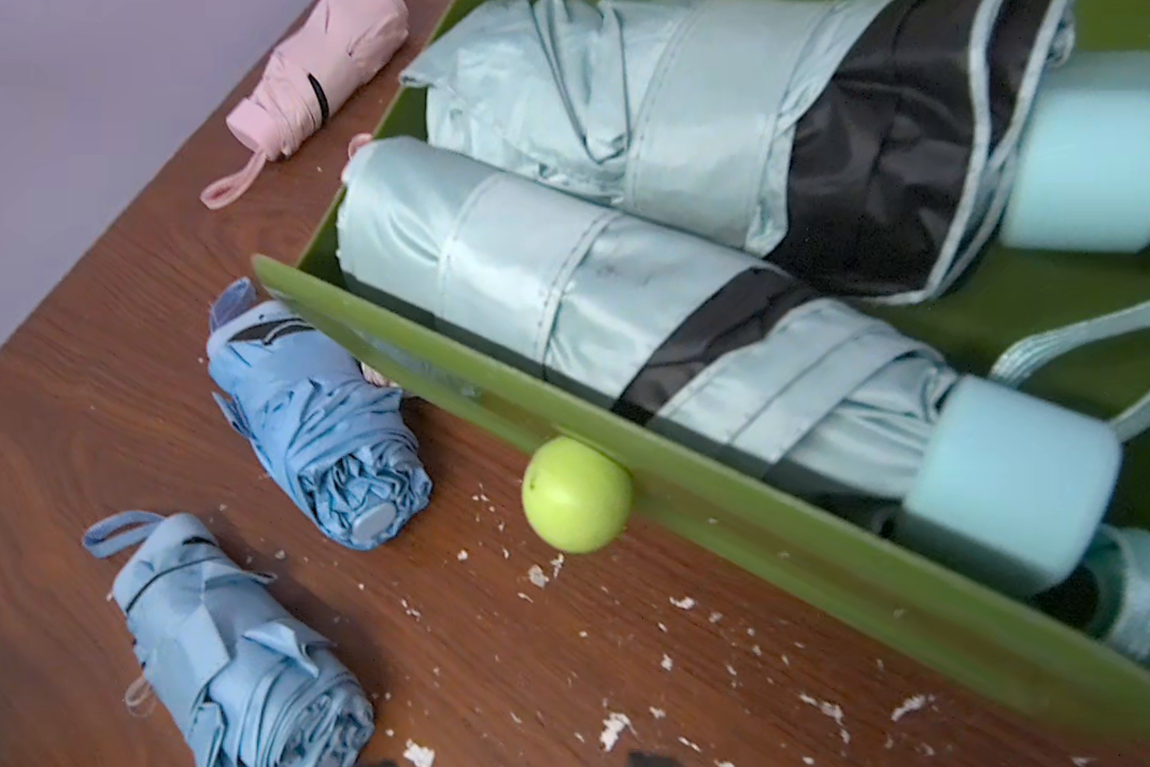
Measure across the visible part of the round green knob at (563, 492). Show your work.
Actual size ≈ 2.4 cm
Opposite edges: (526, 470), (624, 528)
Size in the image = √((624 - 526)² + (528 - 470)²) = 114 px
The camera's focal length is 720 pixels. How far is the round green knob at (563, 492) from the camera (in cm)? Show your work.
Distance from the camera = focal length × actual size / size in the image = 720 × 2.4 / 114 = 15.2 cm
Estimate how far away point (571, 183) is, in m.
0.173
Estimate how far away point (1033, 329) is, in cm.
15.9
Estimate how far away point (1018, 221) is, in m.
0.137
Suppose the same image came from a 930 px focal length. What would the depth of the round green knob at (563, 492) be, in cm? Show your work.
Distance from the camera = focal length × actual size / size in the image = 930 × 2.4 / 114 = 19.6 cm
